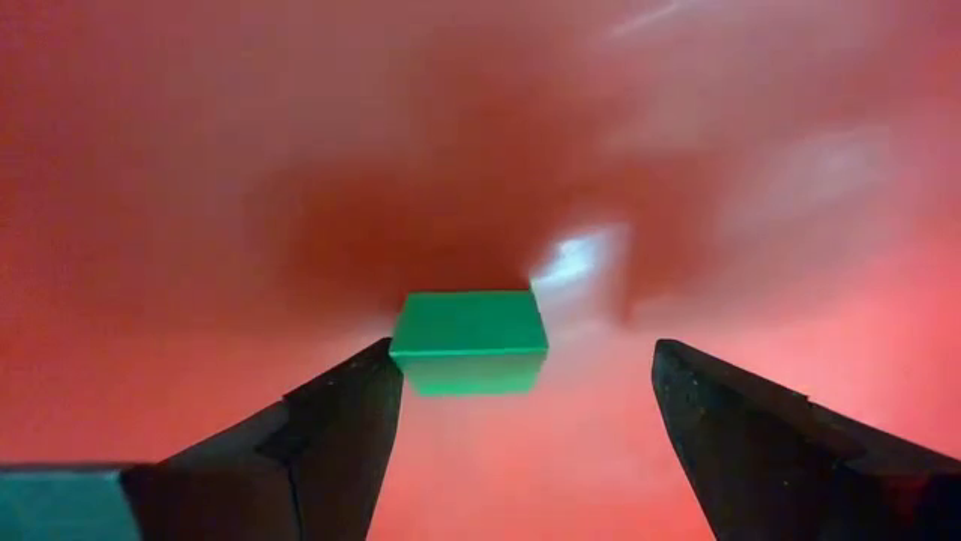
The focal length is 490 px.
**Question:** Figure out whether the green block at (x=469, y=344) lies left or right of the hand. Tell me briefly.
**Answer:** To reach the green block at (x=469, y=344), the hand has to go left.

